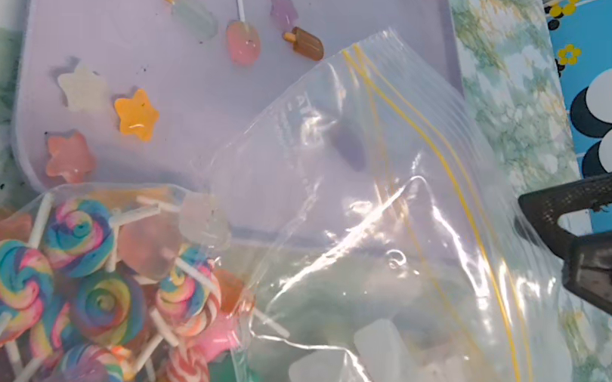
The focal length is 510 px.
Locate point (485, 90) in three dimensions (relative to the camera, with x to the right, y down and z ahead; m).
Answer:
(0.185, -0.103, 0.572)

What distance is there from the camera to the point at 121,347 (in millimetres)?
170

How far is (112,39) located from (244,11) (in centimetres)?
9.7

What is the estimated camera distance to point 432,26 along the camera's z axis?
0.497 m

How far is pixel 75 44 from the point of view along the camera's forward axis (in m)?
0.208

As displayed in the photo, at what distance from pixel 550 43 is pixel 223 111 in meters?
0.697

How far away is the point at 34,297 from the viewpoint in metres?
0.153

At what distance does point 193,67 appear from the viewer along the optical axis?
10.15 inches

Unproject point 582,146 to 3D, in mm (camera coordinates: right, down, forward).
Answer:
(399, -66, 826)

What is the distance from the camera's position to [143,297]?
0.581 ft

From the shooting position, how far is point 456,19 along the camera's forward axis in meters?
0.557

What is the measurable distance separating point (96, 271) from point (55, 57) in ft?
0.302

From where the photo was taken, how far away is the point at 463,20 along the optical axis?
1.867ft

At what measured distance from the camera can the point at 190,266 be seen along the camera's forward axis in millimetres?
192

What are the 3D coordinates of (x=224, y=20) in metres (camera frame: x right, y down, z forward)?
(-0.048, -0.092, 0.282)

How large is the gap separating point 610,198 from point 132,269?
176 millimetres

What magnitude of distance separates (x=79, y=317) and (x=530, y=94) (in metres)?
0.641
